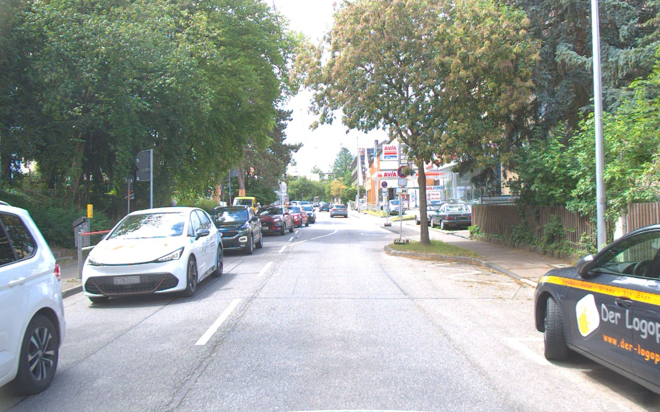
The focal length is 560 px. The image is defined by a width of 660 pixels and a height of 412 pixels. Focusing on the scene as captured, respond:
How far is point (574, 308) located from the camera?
5.24 meters

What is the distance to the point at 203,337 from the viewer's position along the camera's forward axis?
6.24 m

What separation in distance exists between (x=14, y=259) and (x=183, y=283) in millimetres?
4941

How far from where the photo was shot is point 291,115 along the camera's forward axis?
4833 centimetres

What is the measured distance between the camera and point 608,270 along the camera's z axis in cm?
480

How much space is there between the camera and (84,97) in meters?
23.7

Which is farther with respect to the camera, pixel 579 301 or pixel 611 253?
pixel 579 301

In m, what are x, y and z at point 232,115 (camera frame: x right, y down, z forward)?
(-6.04, -5.33, 34.62)

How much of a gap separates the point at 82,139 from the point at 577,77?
16.8m

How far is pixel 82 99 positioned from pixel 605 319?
23203 mm

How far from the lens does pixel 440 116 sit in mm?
18703

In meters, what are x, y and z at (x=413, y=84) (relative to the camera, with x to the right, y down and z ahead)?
(2.40, -3.33, 16.08)

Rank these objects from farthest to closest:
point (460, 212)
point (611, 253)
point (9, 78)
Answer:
point (460, 212) > point (9, 78) > point (611, 253)

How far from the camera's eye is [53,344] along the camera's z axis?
16.1 ft

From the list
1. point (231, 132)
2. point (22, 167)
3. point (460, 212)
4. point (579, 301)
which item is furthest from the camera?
point (231, 132)

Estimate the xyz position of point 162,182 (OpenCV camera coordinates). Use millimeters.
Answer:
(-8656, -1172, 29101)

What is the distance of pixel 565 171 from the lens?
1391 centimetres

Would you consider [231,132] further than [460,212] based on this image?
Yes

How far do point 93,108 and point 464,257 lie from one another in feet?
48.1

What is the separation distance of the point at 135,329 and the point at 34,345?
7.24 ft

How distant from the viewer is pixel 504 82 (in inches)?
608

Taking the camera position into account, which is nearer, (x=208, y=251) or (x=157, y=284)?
(x=157, y=284)

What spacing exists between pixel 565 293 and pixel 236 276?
7.88m
